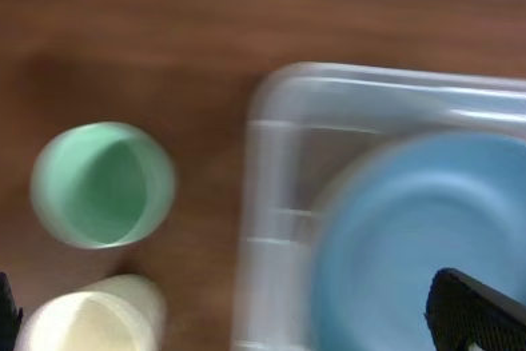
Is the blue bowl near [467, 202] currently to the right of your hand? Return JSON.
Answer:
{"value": true}
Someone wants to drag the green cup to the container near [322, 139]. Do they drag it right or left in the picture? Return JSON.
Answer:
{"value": "right"}
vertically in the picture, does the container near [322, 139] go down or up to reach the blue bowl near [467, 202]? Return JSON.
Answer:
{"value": "down"}
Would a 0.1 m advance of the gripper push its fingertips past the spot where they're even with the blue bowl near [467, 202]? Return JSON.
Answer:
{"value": false}
